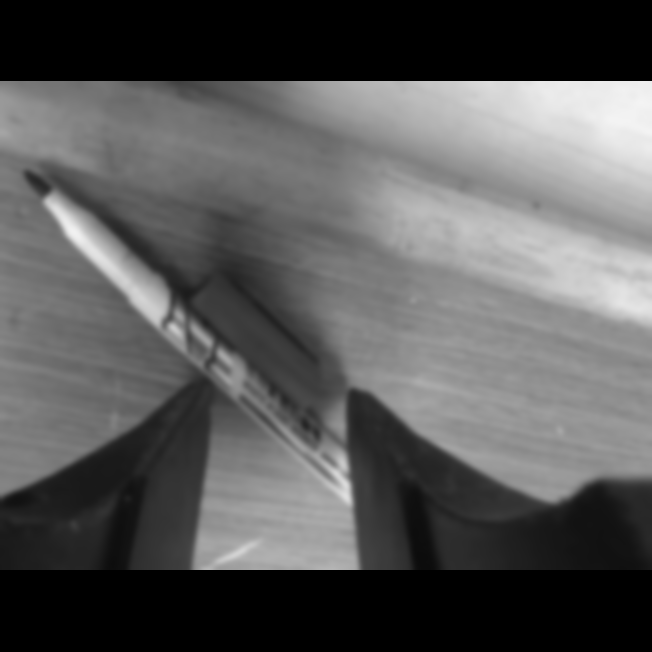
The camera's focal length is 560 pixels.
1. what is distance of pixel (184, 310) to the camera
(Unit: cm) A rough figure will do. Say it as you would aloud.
Thirteen centimetres.
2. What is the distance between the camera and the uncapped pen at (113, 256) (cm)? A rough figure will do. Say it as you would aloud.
Thirteen centimetres.
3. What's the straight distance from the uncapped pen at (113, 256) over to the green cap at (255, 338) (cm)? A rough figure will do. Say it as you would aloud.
Four centimetres.
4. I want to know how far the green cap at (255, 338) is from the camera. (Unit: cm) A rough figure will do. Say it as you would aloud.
Fourteen centimetres.
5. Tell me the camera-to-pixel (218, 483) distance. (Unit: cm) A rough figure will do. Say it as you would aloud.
Sixteen centimetres.
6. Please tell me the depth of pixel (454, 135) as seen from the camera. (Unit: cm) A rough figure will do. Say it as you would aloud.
Fifteen centimetres.
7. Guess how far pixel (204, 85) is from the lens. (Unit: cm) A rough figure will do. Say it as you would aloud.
Thirteen centimetres.
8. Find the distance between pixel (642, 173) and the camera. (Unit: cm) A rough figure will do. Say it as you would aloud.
Sixteen centimetres.
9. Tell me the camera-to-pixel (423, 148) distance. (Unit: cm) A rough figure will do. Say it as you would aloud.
Fourteen centimetres.
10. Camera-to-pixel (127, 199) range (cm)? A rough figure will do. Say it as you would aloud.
Thirteen centimetres.
